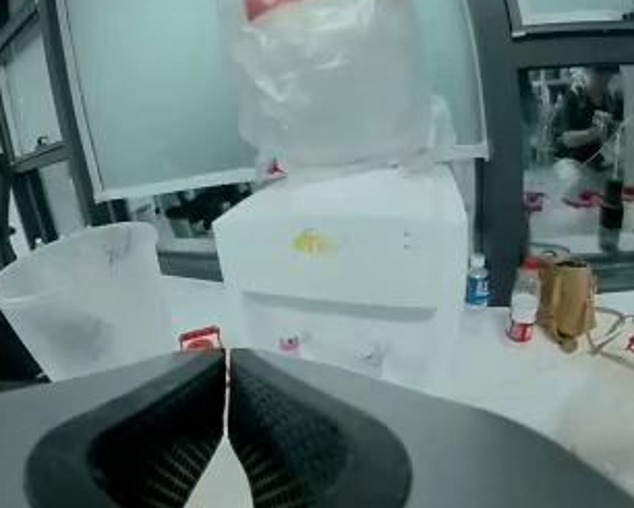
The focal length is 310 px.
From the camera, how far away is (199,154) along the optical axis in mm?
1033

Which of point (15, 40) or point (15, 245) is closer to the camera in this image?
point (15, 40)

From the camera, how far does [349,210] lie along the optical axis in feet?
1.10

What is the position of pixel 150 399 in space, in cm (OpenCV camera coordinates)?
(-4.0, 3.9, 7.0)

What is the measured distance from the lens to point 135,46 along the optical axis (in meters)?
0.89

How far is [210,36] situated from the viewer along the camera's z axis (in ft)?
2.71

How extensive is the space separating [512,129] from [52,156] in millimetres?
1960

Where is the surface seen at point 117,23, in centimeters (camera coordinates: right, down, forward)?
(-76.0, -91.6, 86.6)

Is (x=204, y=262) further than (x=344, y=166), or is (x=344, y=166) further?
(x=204, y=262)

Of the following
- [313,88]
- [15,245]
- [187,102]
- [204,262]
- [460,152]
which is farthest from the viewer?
[15,245]

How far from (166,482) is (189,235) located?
54.65 inches

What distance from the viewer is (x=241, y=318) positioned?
0.44m

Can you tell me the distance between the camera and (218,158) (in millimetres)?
1018

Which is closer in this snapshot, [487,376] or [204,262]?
[487,376]

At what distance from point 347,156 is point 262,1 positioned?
207 millimetres

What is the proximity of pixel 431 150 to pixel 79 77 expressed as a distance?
60.32 inches

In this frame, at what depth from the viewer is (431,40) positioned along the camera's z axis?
711mm

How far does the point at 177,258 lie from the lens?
4.294ft

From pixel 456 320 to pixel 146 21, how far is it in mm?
1292

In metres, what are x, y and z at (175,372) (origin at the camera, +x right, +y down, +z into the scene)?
(-0.042, 0.038, 0.089)

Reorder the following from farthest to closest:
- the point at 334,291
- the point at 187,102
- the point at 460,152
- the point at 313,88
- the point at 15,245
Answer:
the point at 15,245 > the point at 187,102 > the point at 460,152 > the point at 334,291 > the point at 313,88

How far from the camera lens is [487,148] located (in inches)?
30.29

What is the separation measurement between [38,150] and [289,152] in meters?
1.77
